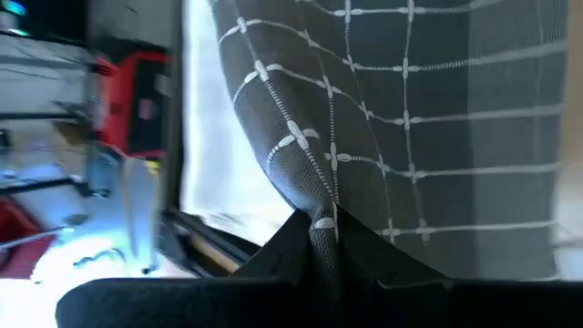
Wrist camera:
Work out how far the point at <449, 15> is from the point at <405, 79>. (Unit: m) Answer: 0.05
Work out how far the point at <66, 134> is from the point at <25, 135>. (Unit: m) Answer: 0.30
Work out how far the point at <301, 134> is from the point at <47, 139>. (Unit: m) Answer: 2.64
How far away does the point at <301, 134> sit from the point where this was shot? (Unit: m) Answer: 0.10
